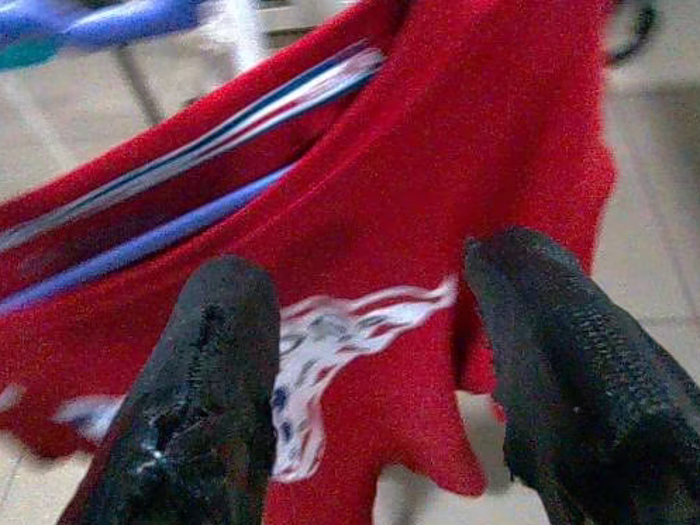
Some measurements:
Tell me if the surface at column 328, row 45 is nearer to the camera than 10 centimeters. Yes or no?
no
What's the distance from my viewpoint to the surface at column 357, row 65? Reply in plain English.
Estimated at 17.2 centimeters.
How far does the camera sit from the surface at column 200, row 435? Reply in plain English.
About 6.4 centimeters from the camera.
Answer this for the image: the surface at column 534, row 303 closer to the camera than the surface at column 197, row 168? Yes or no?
yes
